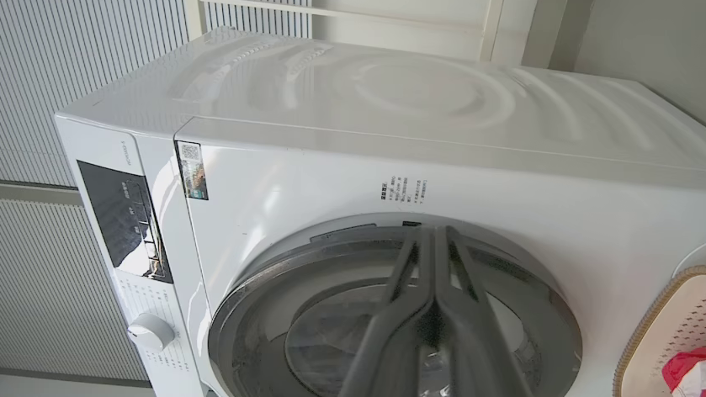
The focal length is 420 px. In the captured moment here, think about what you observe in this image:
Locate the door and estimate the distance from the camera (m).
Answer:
(337,340), 0.581 m

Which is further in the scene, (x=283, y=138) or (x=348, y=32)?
(x=348, y=32)

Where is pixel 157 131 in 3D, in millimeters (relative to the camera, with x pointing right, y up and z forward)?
(-200, 69, 466)

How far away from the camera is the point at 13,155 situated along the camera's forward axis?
5.736ft

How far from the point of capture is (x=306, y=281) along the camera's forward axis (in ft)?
1.588

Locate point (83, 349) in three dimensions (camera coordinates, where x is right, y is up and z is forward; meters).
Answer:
(-1.305, -0.741, 2.199)

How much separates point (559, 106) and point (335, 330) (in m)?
0.473

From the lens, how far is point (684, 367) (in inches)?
17.38

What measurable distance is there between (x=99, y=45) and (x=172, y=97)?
1.175 meters

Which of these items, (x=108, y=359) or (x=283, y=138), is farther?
(x=108, y=359)

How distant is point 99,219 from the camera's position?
0.510m

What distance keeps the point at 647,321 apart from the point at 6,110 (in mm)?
2047

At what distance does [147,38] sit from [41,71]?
1.357 ft

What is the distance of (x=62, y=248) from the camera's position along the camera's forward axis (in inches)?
77.34

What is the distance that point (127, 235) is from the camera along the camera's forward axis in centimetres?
52.0

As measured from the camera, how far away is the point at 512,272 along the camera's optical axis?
42.7cm

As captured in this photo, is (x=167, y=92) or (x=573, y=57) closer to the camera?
(x=167, y=92)

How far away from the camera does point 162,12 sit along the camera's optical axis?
140.7 centimetres
